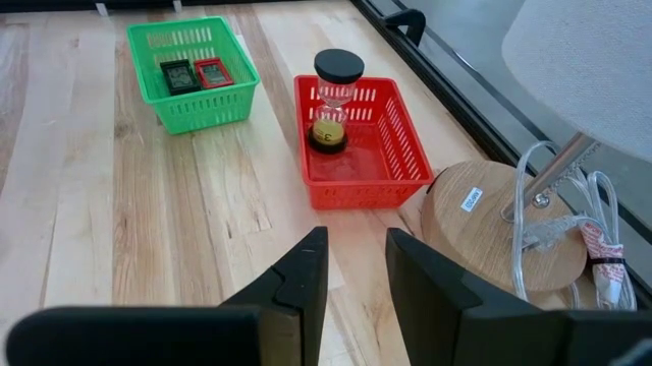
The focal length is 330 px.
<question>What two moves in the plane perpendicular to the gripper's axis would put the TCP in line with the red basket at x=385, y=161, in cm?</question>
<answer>5.5 right and 4.9 down</answer>
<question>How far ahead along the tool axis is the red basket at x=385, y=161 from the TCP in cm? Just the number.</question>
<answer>25.9</answer>
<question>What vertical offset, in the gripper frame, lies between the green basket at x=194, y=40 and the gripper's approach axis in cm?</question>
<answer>8.2 up</answer>
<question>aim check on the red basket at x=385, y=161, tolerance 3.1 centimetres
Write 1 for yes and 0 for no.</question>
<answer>0</answer>
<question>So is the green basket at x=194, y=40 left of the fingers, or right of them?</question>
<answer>left</answer>
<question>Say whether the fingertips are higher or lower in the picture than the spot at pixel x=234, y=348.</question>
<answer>higher</answer>
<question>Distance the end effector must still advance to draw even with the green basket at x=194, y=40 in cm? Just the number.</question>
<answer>36.4</answer>
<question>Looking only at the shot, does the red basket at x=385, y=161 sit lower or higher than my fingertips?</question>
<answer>higher</answer>
